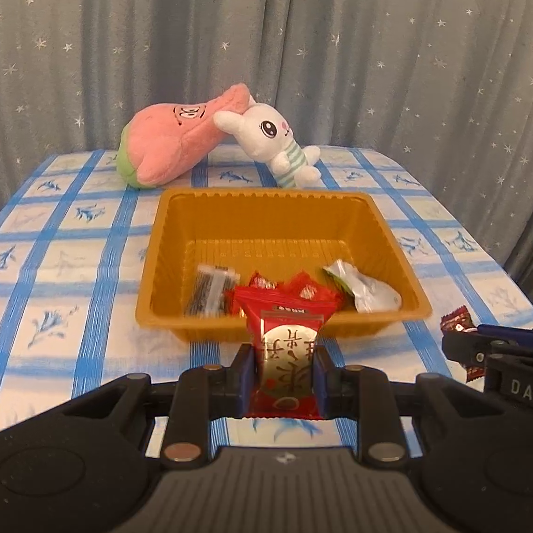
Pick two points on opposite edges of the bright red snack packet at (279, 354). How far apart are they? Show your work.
Physical size: about 5.6 cm
Opposite edges: (273, 416), (286, 294)
Size in pixels = sqrt((286 - 273)^2 + (416 - 294)^2) = 123 px
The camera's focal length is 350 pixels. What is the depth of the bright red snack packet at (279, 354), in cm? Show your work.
Depth = focal length * physical size / size in pixels = 350 * 5.6 / 123 = 15.9 cm
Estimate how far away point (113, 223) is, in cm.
45.7
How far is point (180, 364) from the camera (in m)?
0.31
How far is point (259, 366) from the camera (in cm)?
14.1
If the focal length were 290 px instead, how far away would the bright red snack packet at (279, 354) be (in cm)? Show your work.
Depth = focal length * physical size / size in pixels = 290 * 5.6 / 123 = 13.2 cm
